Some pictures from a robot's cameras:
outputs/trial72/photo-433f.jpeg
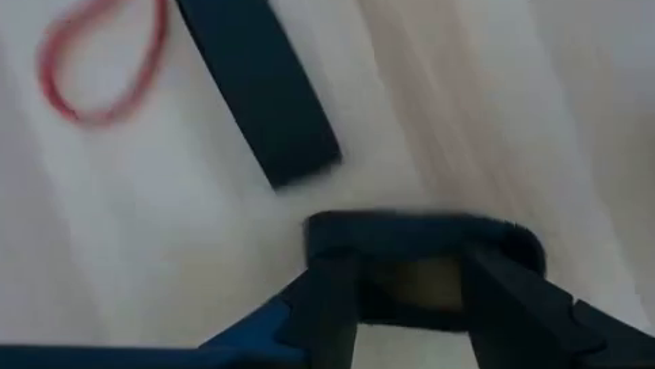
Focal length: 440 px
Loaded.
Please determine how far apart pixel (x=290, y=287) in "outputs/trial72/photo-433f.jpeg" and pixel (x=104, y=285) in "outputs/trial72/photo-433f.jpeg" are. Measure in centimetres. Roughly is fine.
roughly 7 cm

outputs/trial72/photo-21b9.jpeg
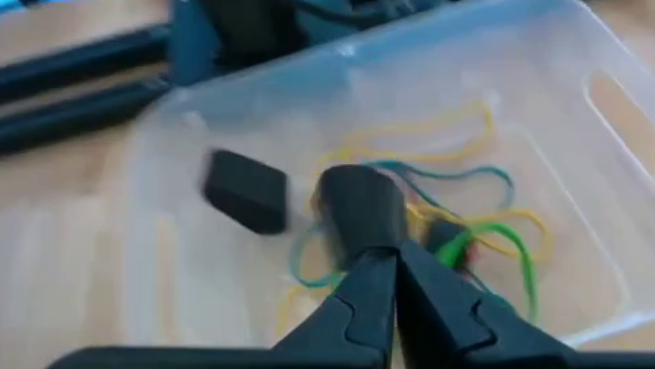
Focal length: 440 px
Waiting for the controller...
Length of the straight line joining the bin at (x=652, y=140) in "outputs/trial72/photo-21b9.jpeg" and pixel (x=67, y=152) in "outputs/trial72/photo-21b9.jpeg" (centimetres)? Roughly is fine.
roughly 35 cm

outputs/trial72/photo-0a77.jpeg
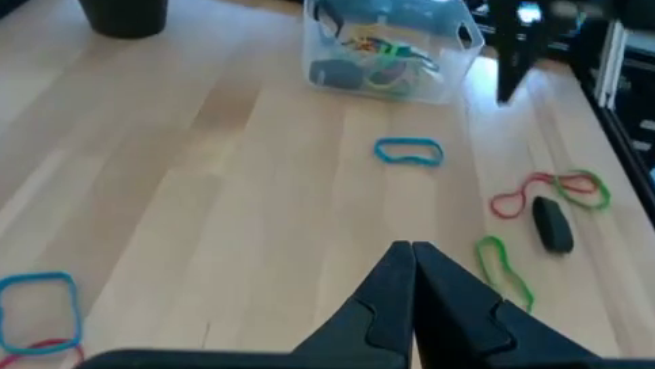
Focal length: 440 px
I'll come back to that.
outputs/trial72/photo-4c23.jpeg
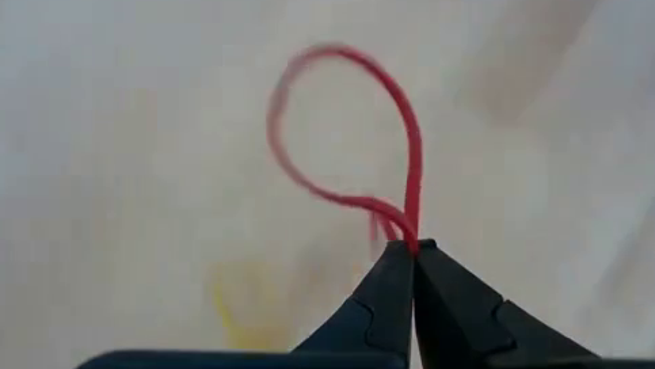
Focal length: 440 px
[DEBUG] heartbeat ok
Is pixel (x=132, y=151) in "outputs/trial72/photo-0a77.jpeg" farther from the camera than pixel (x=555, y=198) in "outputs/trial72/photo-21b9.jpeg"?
yes

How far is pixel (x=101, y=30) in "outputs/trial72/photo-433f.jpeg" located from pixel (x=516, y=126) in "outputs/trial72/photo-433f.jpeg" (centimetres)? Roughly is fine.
roughly 12 cm

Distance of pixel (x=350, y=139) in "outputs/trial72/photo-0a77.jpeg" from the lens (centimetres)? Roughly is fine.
roughly 45 cm

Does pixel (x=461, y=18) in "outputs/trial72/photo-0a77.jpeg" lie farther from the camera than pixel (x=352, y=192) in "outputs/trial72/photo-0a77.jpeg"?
yes

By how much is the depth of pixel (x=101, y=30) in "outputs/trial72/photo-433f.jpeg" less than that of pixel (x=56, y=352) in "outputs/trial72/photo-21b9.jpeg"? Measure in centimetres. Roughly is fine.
11 cm

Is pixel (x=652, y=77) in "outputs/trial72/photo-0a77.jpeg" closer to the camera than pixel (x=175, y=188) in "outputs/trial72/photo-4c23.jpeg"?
no

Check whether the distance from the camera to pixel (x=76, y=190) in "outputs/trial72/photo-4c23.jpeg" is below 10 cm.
no

